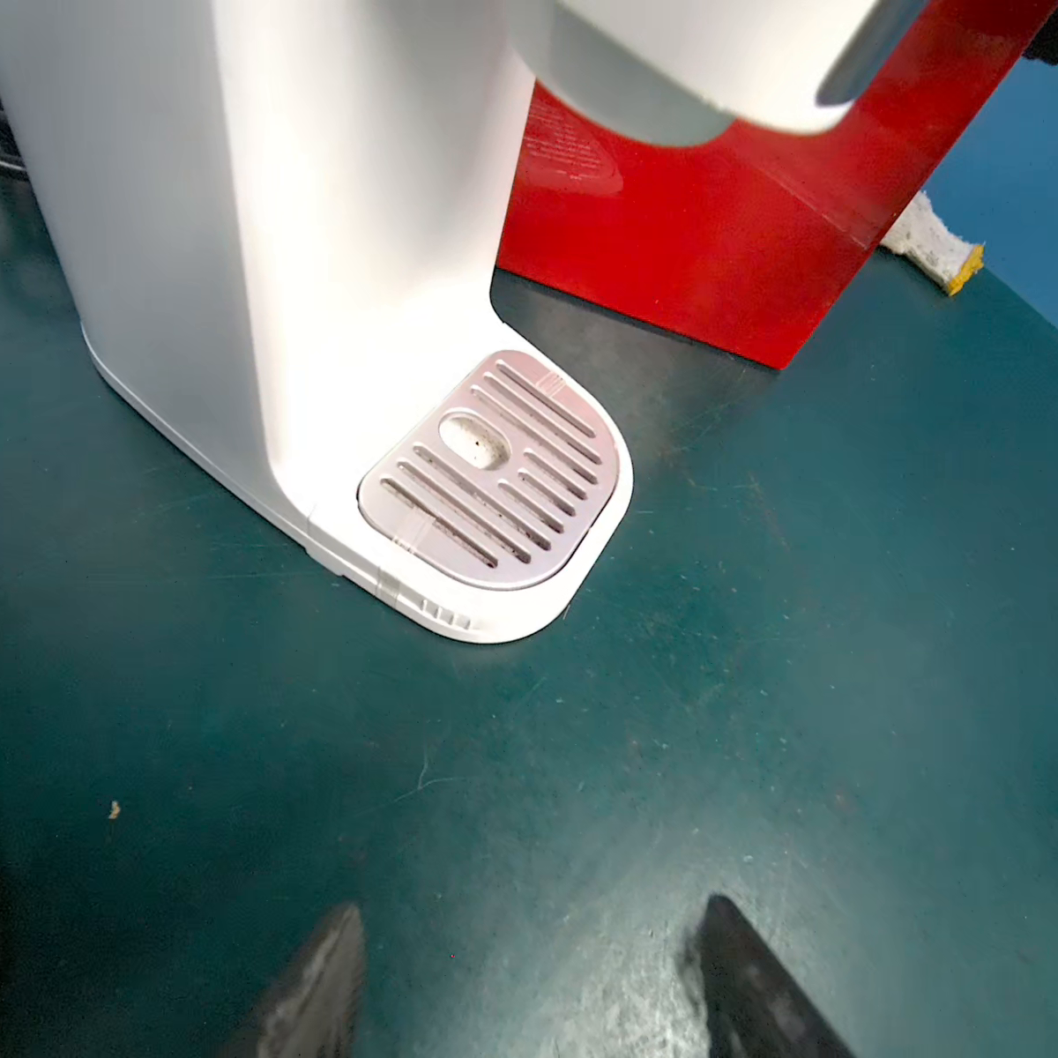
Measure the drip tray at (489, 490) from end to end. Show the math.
True span ≈ 6.7 cm
Endpoints: (433, 413), (571, 555)
Span in the image = √((571 - 433)² + (555 - 413)²) = 198 px
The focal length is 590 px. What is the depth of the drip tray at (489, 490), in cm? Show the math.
Depth = focal length × true span / span in the image = 590 × 6.7 / 198 = 20.0 cm
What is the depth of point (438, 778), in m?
0.176
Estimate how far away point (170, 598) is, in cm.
17.5
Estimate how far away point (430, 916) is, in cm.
16.0
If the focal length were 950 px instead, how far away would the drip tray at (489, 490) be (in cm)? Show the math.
Depth = focal length × true span / span in the image = 950 × 6.7 / 198 = 32.1 cm
